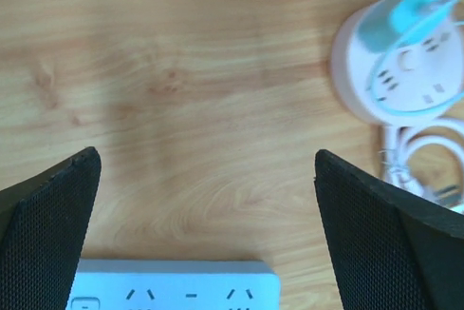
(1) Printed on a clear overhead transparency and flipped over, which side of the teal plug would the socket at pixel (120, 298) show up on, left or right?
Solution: right
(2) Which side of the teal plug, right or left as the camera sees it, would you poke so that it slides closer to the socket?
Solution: right
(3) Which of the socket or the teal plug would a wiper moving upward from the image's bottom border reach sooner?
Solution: the socket
